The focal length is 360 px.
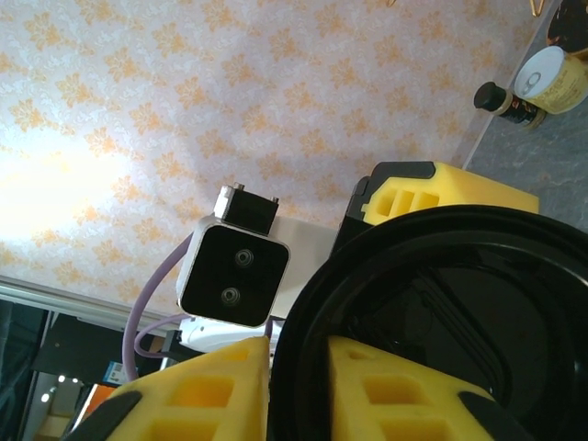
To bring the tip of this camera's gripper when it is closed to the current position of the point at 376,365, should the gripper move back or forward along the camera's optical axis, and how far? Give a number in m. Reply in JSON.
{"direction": "back", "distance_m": 0.020}

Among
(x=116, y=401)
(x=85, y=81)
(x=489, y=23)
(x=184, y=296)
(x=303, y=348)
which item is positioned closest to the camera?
(x=116, y=401)

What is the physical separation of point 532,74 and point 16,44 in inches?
31.80

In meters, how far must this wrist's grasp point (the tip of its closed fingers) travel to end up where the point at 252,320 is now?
0.071

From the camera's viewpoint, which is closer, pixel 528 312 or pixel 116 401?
pixel 116 401

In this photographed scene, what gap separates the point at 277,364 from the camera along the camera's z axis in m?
0.085

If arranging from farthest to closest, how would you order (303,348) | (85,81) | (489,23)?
(489,23), (85,81), (303,348)

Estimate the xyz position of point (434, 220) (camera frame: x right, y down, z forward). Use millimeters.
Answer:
(32, 1, 85)

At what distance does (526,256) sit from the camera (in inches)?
3.37

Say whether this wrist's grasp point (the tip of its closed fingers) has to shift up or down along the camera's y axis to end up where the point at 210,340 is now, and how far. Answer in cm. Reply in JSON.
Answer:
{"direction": "down", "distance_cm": 10.6}

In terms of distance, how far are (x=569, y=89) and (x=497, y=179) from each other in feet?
0.538

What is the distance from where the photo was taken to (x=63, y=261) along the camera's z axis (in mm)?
707

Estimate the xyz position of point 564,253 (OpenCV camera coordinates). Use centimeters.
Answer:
(6.3, 0.8, 8.4)

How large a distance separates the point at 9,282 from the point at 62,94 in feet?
1.263

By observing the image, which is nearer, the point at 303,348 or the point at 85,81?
the point at 303,348

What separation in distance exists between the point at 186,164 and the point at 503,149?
571 mm

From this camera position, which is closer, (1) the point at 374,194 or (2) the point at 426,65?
(1) the point at 374,194

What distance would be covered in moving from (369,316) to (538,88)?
55.7cm

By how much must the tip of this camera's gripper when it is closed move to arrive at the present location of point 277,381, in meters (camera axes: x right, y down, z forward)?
(-0.005, 0.004, -0.008)

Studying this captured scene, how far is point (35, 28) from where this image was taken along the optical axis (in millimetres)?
578

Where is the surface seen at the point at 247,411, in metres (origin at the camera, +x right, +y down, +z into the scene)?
(-0.008, 0.033, 0.060)

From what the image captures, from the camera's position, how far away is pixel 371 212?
0.496 ft

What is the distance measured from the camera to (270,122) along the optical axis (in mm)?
682

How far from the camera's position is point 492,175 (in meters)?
0.617

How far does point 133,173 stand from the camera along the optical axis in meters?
0.673

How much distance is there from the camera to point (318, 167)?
0.726 m

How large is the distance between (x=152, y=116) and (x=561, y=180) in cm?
66.0
